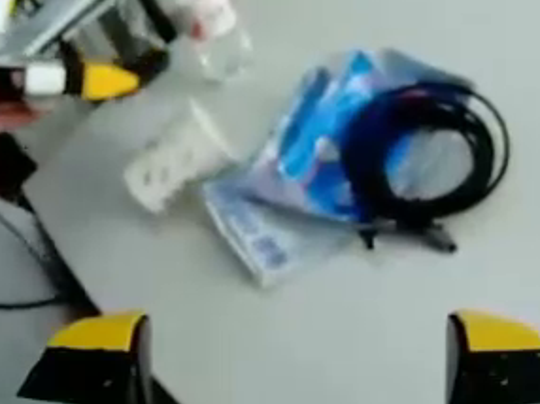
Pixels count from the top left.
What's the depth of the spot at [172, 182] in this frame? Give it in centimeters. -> 30.6
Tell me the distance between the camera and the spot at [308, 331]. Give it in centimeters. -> 22.6
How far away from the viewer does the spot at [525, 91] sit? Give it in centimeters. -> 26.3
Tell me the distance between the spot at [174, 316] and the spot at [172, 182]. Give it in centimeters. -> 10.3
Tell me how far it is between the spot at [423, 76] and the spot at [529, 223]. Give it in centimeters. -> 14.0
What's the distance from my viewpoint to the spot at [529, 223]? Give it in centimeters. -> 20.5
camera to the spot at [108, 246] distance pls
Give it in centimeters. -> 34.2
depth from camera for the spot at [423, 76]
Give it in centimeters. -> 28.0
